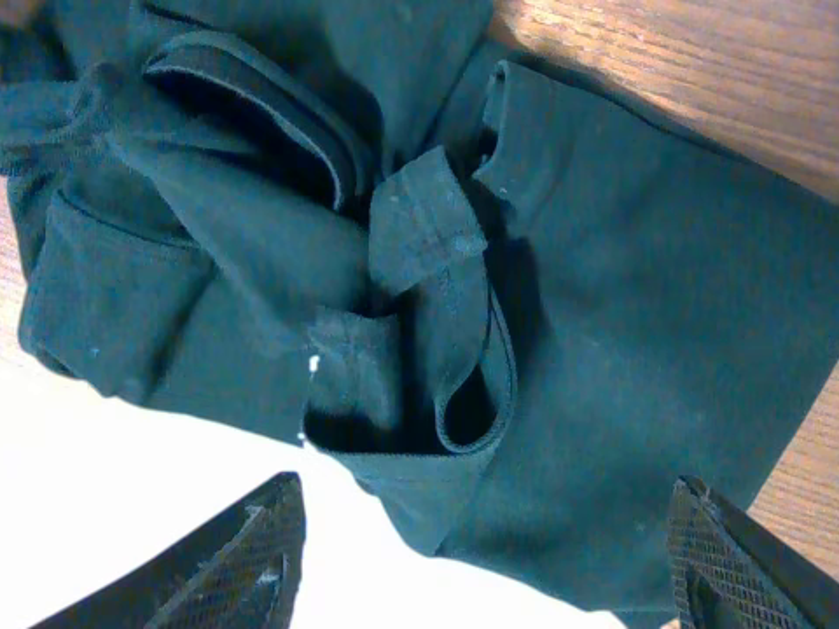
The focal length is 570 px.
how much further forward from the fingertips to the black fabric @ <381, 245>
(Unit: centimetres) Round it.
12
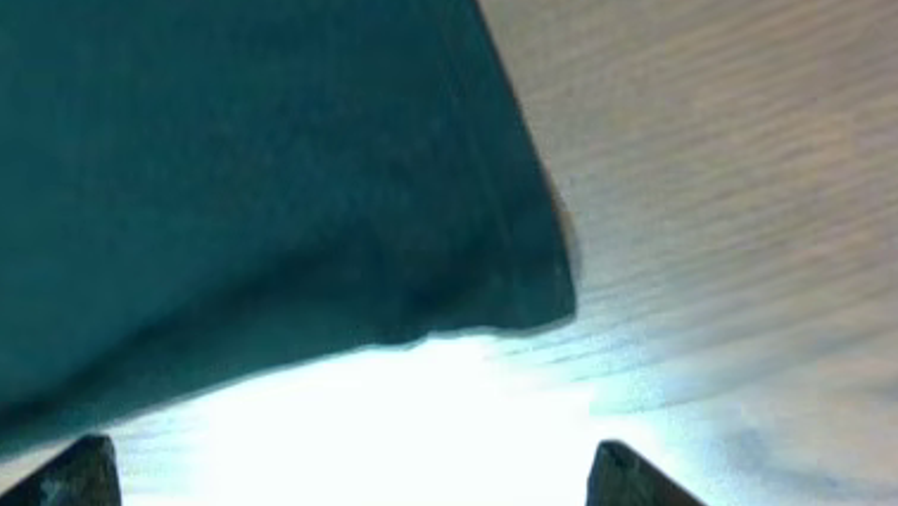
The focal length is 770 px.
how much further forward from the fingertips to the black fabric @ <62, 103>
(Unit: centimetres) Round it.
20
